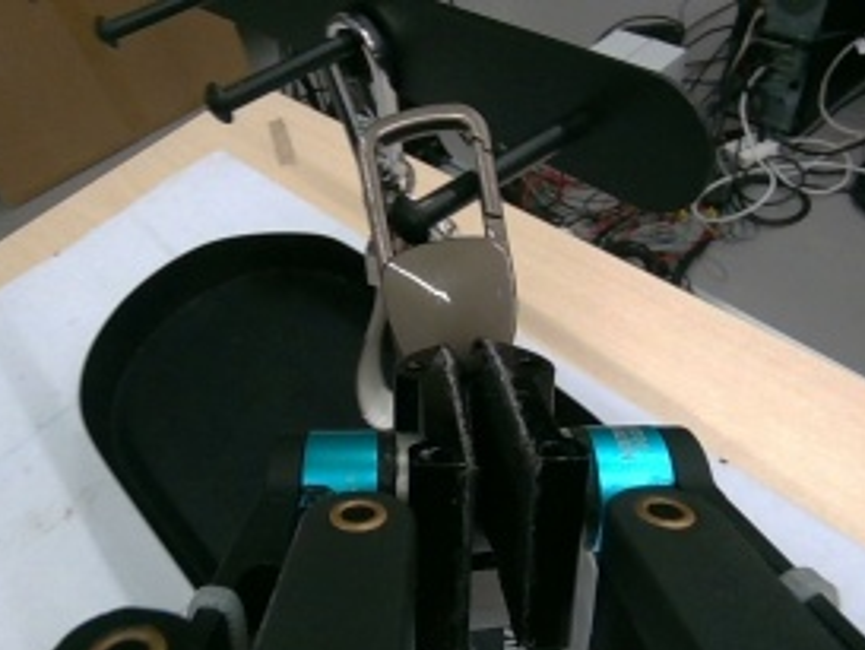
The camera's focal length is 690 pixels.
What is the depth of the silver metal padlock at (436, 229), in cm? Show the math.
True size ≈ 3.7 cm
Opposite edges: (417, 108), (455, 349)
Size in pixels = √((455 − 417)² + (349 − 108)²) = 244 px
Distance from the camera = focal length × true size / size in pixels = 690 × 3.7 / 244 = 10.5 cm
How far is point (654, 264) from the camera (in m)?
1.160
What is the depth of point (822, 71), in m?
1.225
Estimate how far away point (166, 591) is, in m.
0.286
